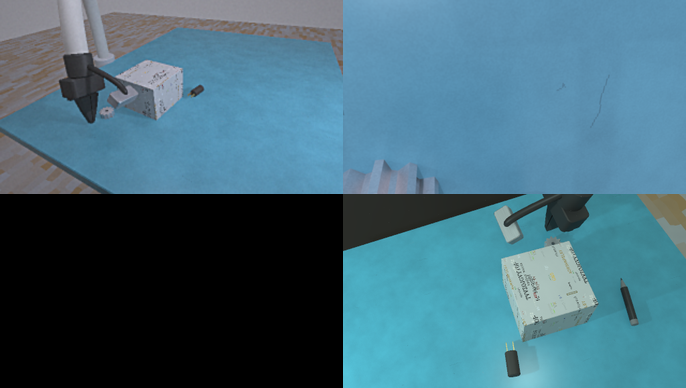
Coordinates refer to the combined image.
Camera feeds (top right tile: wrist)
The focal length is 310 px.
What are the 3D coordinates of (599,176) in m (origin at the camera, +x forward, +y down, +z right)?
(0.132, 0.034, 0.036)

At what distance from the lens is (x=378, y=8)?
81mm

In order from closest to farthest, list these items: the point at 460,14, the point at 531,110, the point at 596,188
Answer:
1. the point at 460,14
2. the point at 531,110
3. the point at 596,188

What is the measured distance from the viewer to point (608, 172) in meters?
0.132

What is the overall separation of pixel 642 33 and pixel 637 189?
76mm

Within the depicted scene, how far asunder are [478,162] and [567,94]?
0.041 m

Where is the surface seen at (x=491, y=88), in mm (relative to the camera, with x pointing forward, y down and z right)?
(100, -3, -8)

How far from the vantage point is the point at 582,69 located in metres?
0.104

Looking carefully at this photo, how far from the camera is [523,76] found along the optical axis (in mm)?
101

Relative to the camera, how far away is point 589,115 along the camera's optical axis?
115mm

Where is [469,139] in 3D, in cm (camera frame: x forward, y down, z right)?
(10.8, 1.5, -1.6)

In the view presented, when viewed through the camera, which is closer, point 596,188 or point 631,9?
point 631,9

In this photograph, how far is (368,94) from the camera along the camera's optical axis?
0.092m

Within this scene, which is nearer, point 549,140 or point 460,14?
point 460,14

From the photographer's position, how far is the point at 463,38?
0.090m

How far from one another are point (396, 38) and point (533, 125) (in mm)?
54

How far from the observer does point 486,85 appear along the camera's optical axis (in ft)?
0.325

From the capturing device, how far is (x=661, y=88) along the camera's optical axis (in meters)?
0.116

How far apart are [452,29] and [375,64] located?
24 millimetres

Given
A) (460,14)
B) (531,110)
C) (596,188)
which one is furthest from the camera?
(596,188)

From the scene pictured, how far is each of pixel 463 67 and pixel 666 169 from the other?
0.105m

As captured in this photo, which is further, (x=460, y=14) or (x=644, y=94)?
(x=644, y=94)
